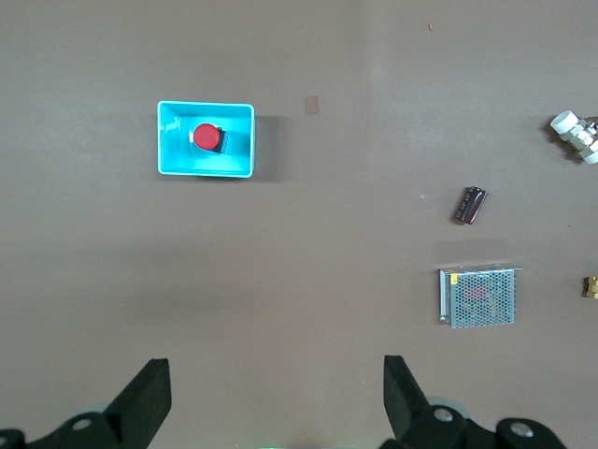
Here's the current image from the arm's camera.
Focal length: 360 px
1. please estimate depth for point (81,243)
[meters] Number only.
0.633
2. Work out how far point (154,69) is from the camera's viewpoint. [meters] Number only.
0.592
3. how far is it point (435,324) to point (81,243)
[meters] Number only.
0.650
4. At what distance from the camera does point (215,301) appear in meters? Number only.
0.650
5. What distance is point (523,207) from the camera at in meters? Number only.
0.629
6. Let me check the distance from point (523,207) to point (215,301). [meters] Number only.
0.569
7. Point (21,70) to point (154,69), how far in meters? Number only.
0.217
